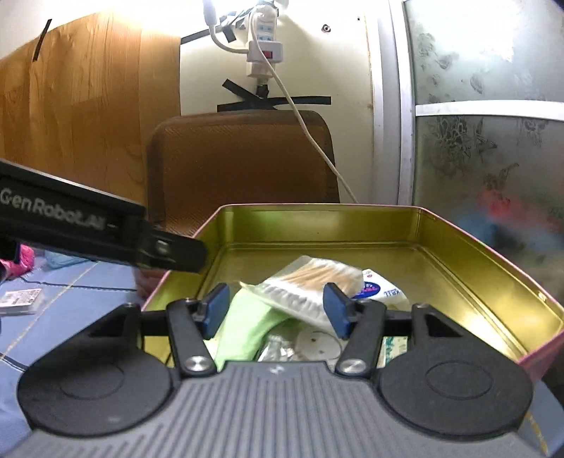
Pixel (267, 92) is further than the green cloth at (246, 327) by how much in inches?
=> 11.2
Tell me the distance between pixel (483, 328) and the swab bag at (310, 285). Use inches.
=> 7.4
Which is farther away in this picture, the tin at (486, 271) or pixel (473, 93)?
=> pixel (473, 93)
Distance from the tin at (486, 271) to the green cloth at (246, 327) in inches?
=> 9.6
